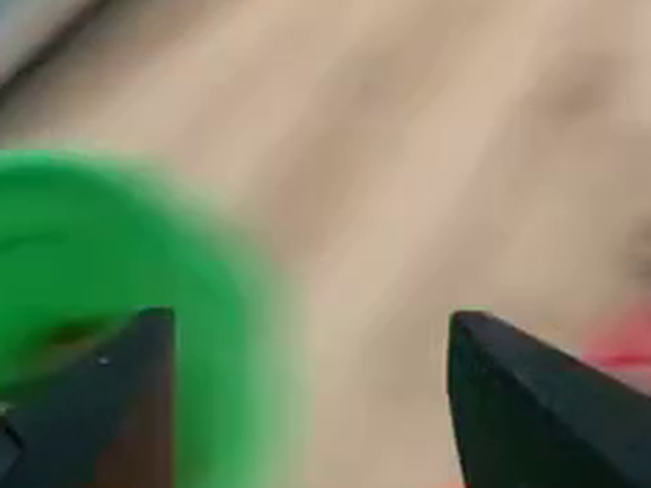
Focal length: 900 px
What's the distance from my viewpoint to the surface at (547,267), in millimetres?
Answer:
About 514 millimetres.
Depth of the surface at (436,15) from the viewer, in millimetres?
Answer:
I'd say 571 millimetres.
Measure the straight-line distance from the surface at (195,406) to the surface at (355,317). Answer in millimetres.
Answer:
They're about 137 millimetres apart.
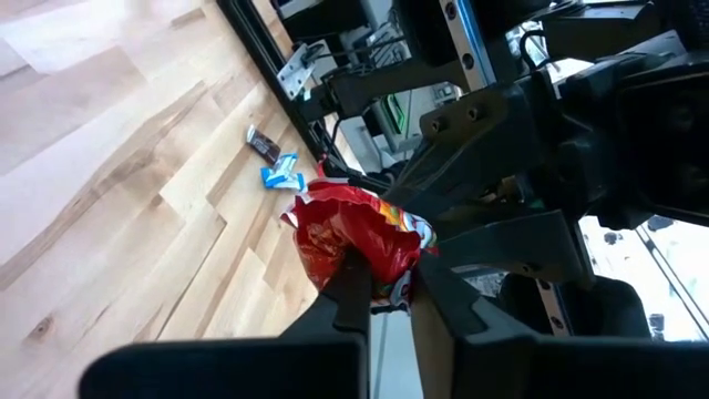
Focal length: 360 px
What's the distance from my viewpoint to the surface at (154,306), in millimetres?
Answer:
About 337 millimetres.
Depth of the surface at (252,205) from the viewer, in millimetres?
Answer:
I'd say 502 millimetres.
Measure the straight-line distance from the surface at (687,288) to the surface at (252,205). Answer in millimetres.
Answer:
They're about 4307 millimetres apart.
